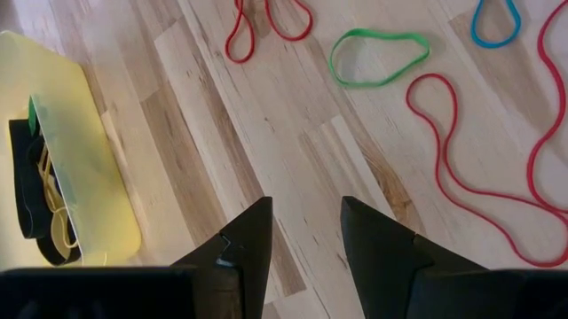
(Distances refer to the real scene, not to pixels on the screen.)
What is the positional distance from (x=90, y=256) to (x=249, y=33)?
0.227m

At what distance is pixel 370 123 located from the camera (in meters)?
0.205

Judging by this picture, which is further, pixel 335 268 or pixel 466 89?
pixel 335 268

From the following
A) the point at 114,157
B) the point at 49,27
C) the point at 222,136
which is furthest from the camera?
the point at 49,27

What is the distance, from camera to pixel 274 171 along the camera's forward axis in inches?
9.12

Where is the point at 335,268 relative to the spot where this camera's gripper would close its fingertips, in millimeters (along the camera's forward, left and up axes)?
(100, -26, -58)

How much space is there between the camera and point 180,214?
0.265 metres

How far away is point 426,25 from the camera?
0.194m

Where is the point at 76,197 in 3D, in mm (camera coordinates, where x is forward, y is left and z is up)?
(247, 182, -30)

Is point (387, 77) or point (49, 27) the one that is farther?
point (49, 27)

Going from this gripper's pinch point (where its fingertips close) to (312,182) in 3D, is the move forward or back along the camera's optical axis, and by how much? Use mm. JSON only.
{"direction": "forward", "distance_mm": 110}

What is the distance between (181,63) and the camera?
27.3cm

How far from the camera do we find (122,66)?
30.3 cm

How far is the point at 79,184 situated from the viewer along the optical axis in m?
0.256

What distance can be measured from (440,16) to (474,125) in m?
0.077

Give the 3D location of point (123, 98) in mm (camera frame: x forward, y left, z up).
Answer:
(301, 171, 67)

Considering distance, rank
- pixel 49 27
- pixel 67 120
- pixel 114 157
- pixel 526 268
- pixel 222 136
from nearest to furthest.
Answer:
1. pixel 526 268
2. pixel 222 136
3. pixel 67 120
4. pixel 114 157
5. pixel 49 27

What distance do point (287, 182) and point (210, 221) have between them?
80 mm

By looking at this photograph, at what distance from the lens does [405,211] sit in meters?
0.194

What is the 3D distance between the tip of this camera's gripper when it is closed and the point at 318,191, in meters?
0.109

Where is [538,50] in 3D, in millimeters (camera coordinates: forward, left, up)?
(171, -151, 67)

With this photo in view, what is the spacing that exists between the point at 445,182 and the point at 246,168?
0.148 m

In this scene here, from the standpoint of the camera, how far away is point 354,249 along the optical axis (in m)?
0.091

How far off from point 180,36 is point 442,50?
0.228 m

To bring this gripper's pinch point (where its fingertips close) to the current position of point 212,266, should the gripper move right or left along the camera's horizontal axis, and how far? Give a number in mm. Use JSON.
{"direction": "left", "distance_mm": 25}

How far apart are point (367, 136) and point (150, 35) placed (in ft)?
0.790
